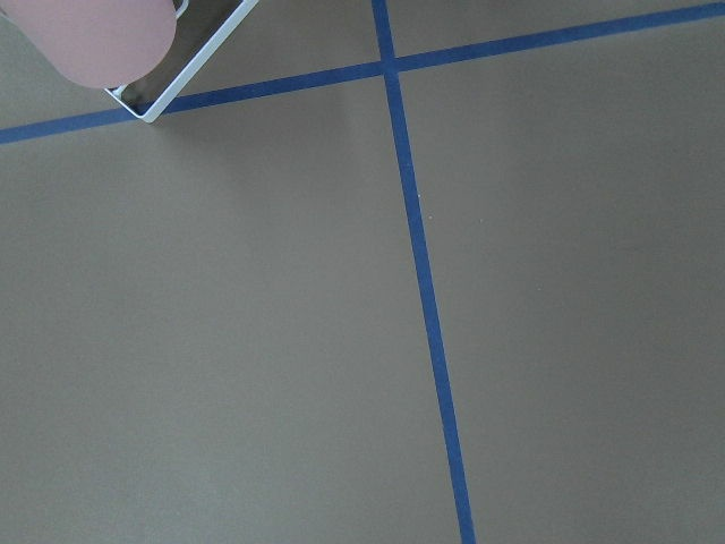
Prompt: I'd like the distance from the camera to point 600,229. Tell me briefly.
Response: Depth: 0.365 meters.

Prompt: How far is it from point 600,229 over to point 460,329? Answer in a sentence.
Response: I'd say 0.119 meters.

Prompt: Tell me the distance from the viewpoint to point 620,469. Answer in a sentence.
Response: It's roughly 0.374 meters from the lens.

Prompt: Let me know the depth of point 489,332. Tell me briefly.
Response: Looks like 0.369 meters.

Prompt: Looking at this photo, what's the depth of point 30,241? Tell me briefly.
Response: Around 0.367 meters.

